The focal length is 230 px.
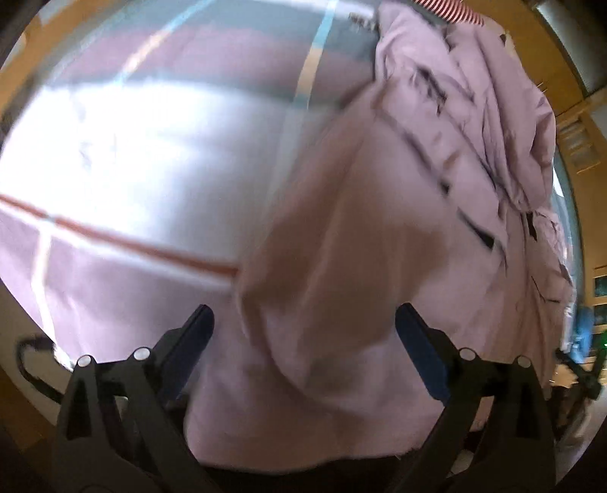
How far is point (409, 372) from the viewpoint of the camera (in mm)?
128

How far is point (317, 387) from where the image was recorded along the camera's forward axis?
0.12 m

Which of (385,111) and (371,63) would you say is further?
(371,63)

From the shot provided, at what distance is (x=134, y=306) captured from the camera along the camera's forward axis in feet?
0.40

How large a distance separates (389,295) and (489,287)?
109mm

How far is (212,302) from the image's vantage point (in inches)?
5.44

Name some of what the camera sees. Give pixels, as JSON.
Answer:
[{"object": "pink garment", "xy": [379, 235]}]

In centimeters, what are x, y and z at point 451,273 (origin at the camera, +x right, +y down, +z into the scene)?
(10.5, 2.3, 14.1)

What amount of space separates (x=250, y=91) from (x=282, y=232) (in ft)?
0.48

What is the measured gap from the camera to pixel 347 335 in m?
0.13

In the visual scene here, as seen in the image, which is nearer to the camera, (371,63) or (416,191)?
(416,191)

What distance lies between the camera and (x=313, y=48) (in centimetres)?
21.5

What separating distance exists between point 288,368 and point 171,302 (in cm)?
8.6

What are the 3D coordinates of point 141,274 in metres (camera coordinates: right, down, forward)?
(-0.110, 0.022, 0.129)

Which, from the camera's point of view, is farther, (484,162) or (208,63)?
(484,162)

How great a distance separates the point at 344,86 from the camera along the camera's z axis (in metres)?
0.21

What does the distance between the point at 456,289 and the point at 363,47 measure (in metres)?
0.33

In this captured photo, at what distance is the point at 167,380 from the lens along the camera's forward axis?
0.06 meters
